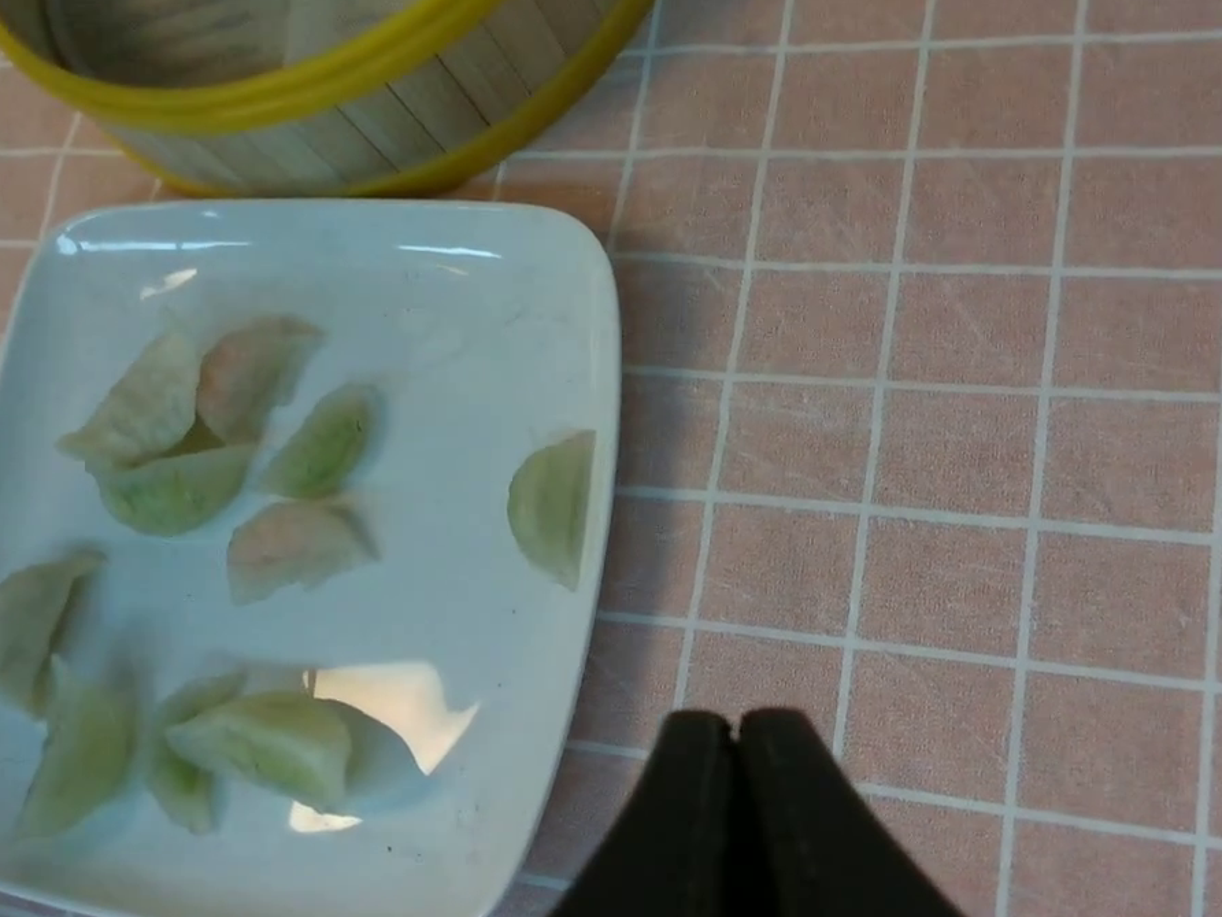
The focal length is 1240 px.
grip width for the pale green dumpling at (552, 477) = 0.023 m
